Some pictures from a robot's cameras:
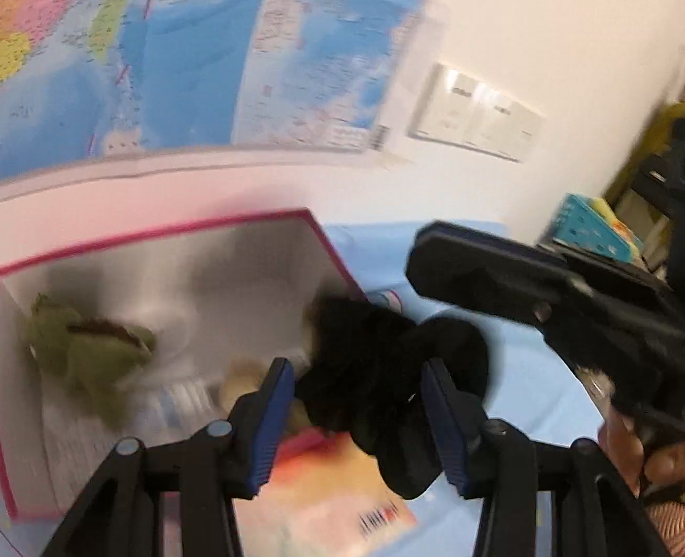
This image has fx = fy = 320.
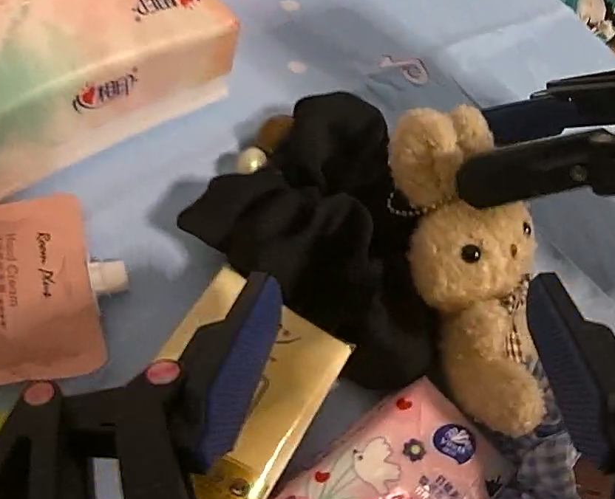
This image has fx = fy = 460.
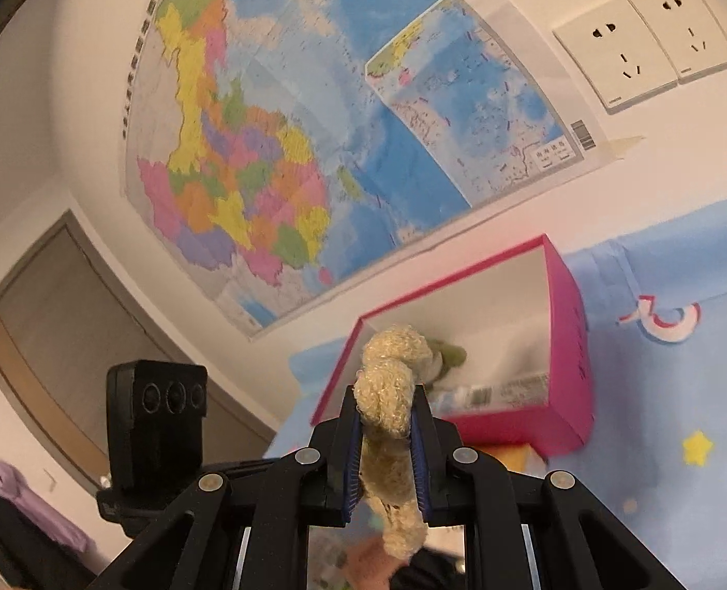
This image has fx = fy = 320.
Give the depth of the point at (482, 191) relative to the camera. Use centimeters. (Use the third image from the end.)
It's about 45.0 cm away.
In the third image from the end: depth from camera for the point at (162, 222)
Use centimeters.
Depth: 25.2 cm.
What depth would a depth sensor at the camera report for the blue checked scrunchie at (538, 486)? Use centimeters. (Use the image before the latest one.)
Roughly 12.6 cm.
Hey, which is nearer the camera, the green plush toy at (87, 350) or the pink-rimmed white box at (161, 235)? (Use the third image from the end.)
The green plush toy is closer to the camera.
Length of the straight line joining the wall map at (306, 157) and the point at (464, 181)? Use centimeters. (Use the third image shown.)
Around 19.8 cm.
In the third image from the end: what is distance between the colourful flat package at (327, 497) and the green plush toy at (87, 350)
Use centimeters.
I'd say 19.1 cm.
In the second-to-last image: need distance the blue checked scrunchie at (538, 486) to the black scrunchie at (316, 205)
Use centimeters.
Straight line: 12.7 cm.
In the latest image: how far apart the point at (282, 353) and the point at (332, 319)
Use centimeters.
Somewhere around 32.7 cm.
